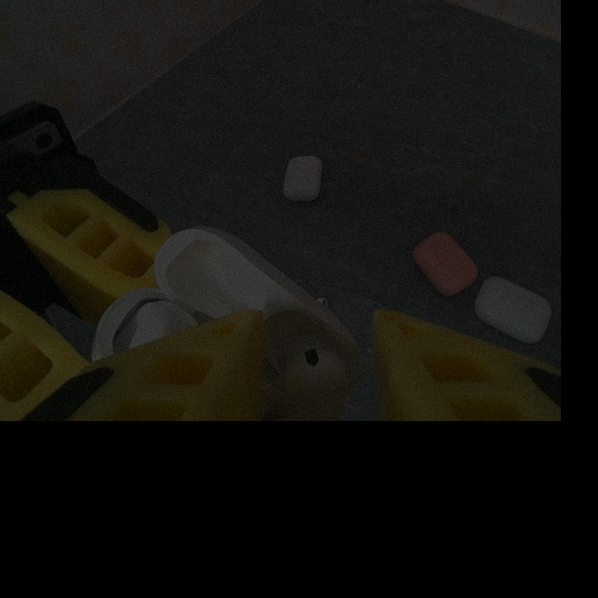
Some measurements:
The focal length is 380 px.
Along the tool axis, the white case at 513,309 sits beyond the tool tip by seven inches.
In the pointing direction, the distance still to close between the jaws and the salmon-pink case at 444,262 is nine inches.
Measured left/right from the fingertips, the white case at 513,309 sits seven inches right.
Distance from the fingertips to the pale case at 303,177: fourteen inches.
